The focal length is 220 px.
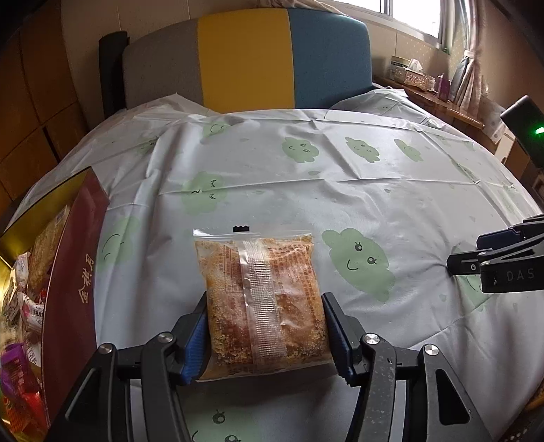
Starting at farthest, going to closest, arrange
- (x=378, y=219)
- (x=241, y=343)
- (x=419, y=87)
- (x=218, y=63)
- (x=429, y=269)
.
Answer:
(x=419, y=87) > (x=218, y=63) > (x=378, y=219) > (x=429, y=269) > (x=241, y=343)

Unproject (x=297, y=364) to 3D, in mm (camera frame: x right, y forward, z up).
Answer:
(12, 80, -64)

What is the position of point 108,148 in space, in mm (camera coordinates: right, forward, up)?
(-331, 329, 158)

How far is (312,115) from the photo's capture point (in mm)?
347

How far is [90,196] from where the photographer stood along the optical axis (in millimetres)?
151

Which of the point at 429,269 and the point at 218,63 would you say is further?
the point at 218,63

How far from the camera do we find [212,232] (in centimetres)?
16.0

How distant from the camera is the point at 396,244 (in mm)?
156

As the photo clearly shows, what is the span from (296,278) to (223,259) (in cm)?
3.9

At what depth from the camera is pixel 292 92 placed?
2.567 ft

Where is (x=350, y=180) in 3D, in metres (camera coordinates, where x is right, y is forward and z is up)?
(0.082, 0.215, 0.044)

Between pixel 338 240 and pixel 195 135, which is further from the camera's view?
pixel 195 135

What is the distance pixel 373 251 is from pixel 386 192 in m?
0.088

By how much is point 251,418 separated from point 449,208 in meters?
0.281

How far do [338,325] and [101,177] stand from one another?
34.9cm

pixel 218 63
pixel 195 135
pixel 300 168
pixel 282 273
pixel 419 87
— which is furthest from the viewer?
pixel 419 87

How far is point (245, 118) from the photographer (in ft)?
1.043

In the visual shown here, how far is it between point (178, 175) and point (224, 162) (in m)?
0.053

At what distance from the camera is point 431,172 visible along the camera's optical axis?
246 millimetres

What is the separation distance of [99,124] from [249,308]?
95.1 centimetres

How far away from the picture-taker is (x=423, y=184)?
222mm

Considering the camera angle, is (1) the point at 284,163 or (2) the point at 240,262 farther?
(1) the point at 284,163

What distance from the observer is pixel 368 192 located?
0.665ft
